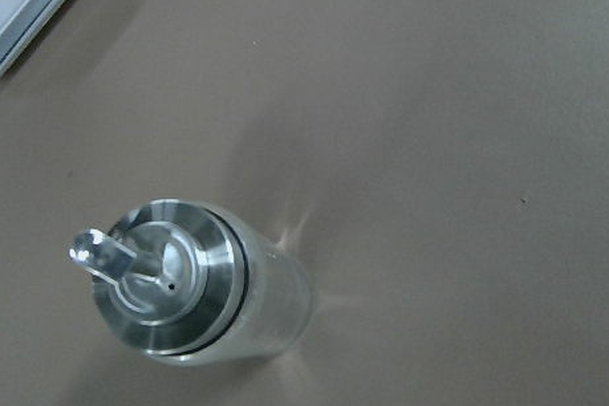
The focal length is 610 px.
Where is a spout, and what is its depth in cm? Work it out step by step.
Position in the image: (97, 252)
Endpoints: (104, 281), (123, 243)
Span in pixels = √((123 - 104)² + (281 - 243)²) = 42 px
Real span ≈ 1.1 cm
Depth = focal length × real span / span in pixels = 610 × 1.1 / 42 = 16.0 cm
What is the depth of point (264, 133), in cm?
38.6
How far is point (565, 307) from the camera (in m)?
0.326
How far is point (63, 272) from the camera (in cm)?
38.9
